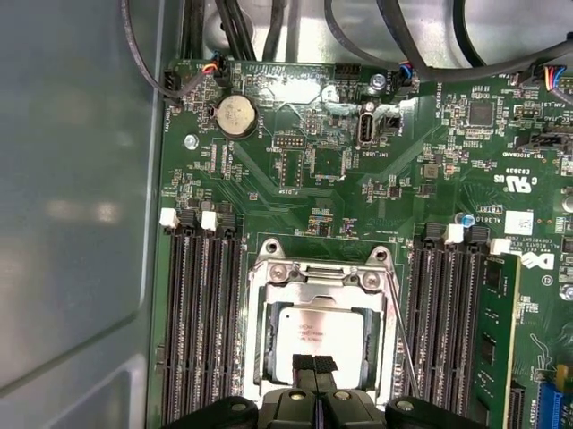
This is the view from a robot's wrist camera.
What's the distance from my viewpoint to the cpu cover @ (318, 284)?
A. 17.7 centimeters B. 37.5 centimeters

A

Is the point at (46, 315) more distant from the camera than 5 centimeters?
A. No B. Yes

B

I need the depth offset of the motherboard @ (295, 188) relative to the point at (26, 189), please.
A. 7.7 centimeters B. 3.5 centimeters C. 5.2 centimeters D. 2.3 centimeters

A

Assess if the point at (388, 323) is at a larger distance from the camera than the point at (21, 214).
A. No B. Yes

B

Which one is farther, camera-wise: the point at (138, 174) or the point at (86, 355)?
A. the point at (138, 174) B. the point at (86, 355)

A

